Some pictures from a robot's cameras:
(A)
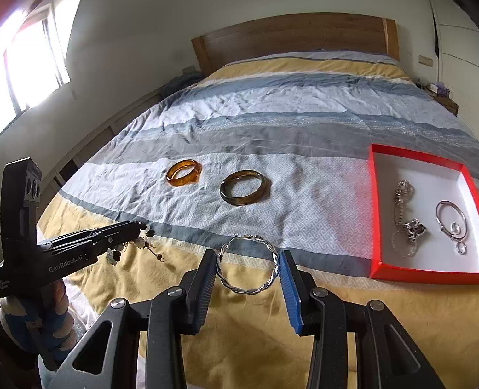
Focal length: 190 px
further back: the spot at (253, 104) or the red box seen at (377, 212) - the spot at (253, 104)
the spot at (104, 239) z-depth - 14 centimeters
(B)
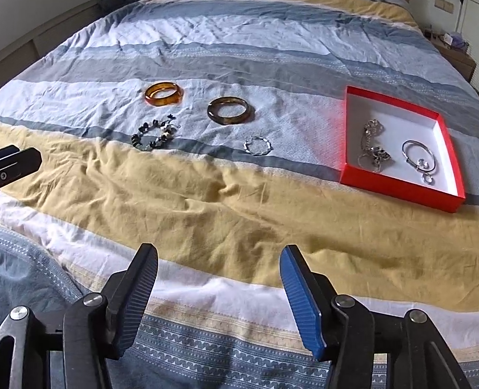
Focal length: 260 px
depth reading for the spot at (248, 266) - 28 centimeters
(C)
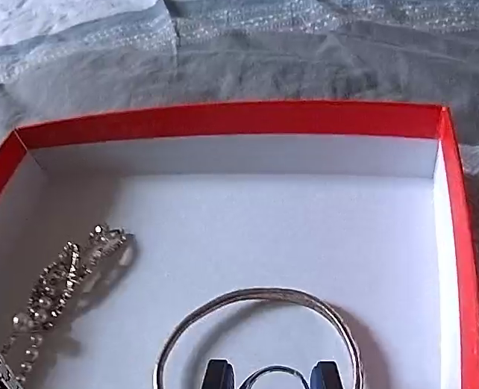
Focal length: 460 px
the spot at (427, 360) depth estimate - 13 centimeters
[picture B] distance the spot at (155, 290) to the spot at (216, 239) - 9 centimeters
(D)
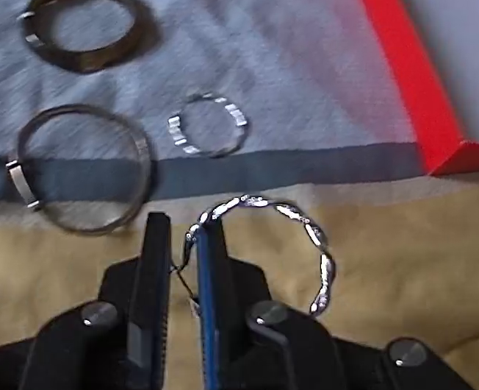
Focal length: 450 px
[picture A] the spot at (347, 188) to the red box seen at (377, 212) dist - 8 centimeters
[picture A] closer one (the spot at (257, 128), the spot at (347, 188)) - the spot at (347, 188)
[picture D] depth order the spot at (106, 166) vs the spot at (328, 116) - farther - the spot at (328, 116)
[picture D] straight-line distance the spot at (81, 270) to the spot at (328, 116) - 16 centimeters
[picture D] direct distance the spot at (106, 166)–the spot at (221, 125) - 7 centimeters
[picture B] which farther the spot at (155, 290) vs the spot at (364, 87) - the spot at (364, 87)
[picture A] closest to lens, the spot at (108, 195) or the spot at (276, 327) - the spot at (276, 327)
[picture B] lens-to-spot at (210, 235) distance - 30 centimeters
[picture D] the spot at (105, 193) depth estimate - 21 centimeters
